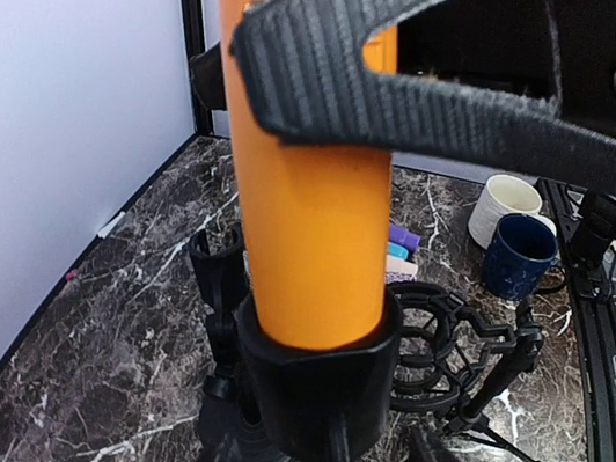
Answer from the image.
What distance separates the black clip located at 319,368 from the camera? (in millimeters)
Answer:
Roughly 87 millimeters.
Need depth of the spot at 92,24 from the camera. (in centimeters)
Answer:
47.3 centimeters.
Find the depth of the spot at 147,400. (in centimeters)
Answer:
It's about 37.9 centimeters away.
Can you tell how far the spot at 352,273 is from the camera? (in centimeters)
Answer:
It's roughly 8.0 centimeters from the lens.
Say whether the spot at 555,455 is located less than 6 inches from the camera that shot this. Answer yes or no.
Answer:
No
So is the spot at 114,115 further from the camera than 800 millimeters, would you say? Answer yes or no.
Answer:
No
